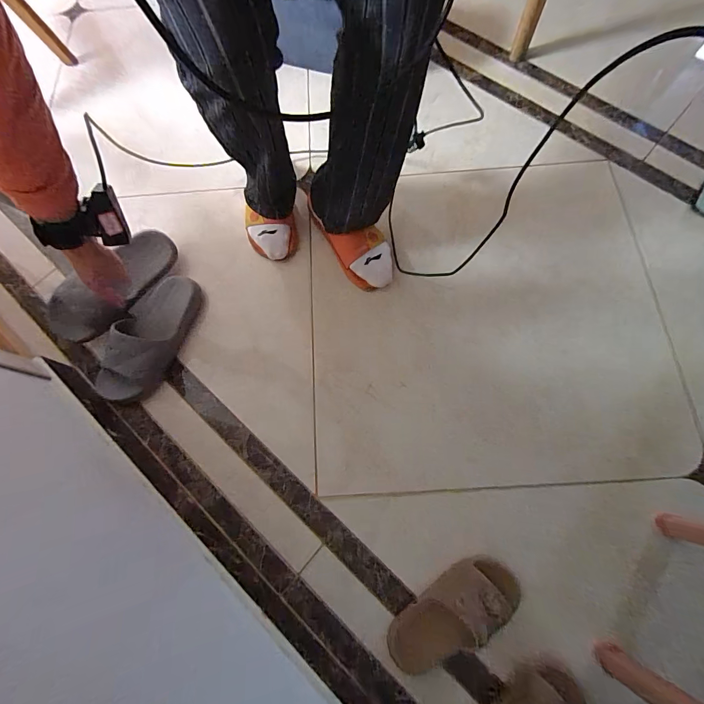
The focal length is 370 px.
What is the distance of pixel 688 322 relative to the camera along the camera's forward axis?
691 mm

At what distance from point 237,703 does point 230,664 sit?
3.9 cm

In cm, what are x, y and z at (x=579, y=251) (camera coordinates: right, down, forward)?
(47.3, -20.9, 76.1)

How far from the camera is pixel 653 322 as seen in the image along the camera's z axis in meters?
0.700

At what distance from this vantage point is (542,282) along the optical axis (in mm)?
738

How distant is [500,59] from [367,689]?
137.5 centimetres

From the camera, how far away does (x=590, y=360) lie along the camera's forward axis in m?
0.692

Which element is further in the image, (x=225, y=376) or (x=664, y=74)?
(x=664, y=74)

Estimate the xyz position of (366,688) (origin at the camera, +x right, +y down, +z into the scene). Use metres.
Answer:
(0.022, 0.495, 0.539)

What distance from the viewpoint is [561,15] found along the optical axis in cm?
123.7

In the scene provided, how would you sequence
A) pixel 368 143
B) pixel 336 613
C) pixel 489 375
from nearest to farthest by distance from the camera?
pixel 368 143 < pixel 336 613 < pixel 489 375

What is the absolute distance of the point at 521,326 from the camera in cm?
71.1

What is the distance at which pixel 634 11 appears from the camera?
1.108 metres

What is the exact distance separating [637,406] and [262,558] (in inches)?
27.84

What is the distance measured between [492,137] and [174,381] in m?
0.904

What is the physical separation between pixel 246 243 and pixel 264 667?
75.4cm

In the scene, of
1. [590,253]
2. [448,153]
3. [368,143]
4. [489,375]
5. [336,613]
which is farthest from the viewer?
[448,153]

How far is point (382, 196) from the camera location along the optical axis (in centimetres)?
62.2

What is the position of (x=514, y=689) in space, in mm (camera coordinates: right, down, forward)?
(234, 485, 527)

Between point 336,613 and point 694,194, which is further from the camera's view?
point 694,194

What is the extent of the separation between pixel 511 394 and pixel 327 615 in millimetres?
486

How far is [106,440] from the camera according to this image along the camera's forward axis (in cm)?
58.3
